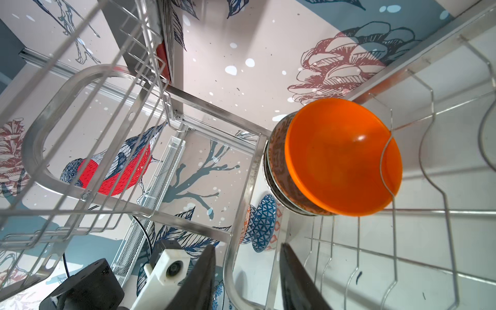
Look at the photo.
Query: Give the up/down error between the gripper's forward axis and the plain orange bowl at (x=336, y=137), measured in the wrist camera view. In millimetres, please.
Result: up 14 mm
Query: Along the gripper's pointing direction, would the brown-patterned bowl at (x=288, y=188) lie beyond a 100 mm advance? Write 1 for yes and 0 for no.
Result: 0
Query: Is the gripper lined up with the brown-patterned bowl at (x=288, y=188) to within 22 mm? Write 1 for yes and 0 for no.
Result: 0
Query: Is the tool tip left of the plain orange bowl at (x=336, y=137)? Write 1 for yes and 0 for no.
Result: 1
Query: how much further does the gripper need to advance to be level with the plain orange bowl at (x=336, y=137)
In millimetres, please.
Result: 119 mm
